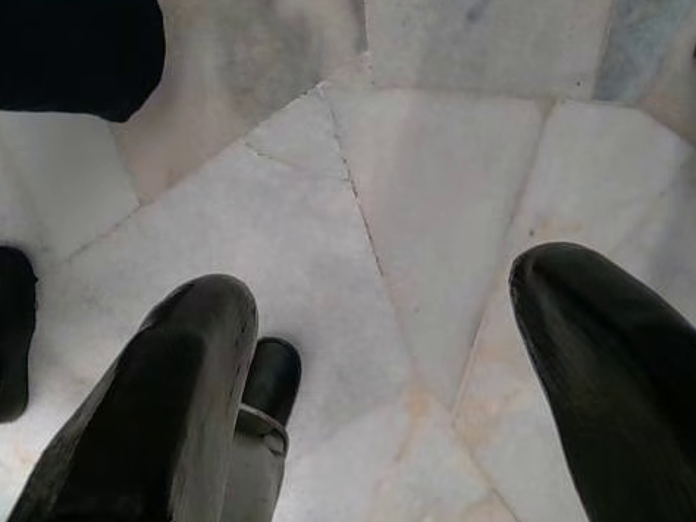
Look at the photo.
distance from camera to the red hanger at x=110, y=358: not found
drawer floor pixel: not in view
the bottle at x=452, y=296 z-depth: not in frame
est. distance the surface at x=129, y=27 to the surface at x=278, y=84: 16 cm
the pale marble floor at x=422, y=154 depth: 64 cm
